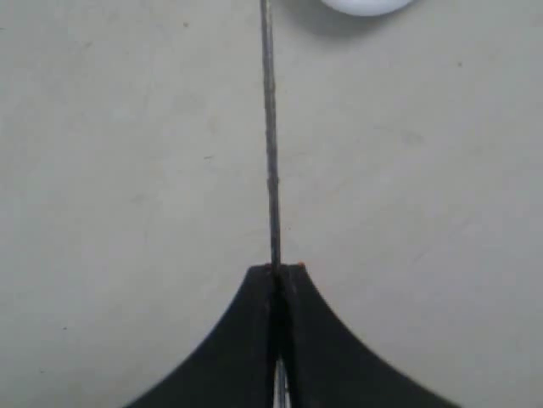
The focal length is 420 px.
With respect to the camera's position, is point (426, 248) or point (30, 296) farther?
point (30, 296)

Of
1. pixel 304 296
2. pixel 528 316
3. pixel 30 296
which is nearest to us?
pixel 304 296

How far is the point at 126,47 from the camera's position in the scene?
0.694 ft

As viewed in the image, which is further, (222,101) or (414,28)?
(222,101)

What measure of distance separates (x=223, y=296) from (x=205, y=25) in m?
0.144

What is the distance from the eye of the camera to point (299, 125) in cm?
20.5

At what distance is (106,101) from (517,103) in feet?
0.647

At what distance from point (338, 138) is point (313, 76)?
3.2 centimetres

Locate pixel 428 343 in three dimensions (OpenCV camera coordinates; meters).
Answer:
(0.083, 0.083, 0.220)

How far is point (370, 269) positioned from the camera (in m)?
0.216

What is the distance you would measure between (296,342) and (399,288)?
153mm

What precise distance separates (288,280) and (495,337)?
0.535 feet

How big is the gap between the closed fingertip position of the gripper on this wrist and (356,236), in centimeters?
10.3

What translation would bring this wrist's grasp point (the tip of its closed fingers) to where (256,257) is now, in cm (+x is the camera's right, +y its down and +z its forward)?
(-0.9, 0.7, 10.8)

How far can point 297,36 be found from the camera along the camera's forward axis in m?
0.194

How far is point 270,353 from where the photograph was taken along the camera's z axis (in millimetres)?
87

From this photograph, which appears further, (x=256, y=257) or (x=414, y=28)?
(x=256, y=257)

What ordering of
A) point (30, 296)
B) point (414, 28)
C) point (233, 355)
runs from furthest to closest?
point (30, 296) → point (414, 28) → point (233, 355)

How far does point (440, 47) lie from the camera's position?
0.183 meters

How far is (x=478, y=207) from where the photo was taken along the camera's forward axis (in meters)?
0.198

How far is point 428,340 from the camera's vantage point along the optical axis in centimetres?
22.0

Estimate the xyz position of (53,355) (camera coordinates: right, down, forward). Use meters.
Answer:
(-0.140, 0.111, 0.275)

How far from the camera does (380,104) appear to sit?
19.5cm

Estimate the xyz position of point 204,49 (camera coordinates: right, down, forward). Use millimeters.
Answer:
(-32, -66, 204)

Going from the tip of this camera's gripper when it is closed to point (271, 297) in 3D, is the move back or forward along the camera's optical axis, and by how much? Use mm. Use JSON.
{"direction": "back", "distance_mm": 23}

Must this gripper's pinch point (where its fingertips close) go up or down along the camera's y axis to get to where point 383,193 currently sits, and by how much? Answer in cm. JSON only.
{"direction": "up", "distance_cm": 2.8}

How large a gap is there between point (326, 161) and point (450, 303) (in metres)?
0.096
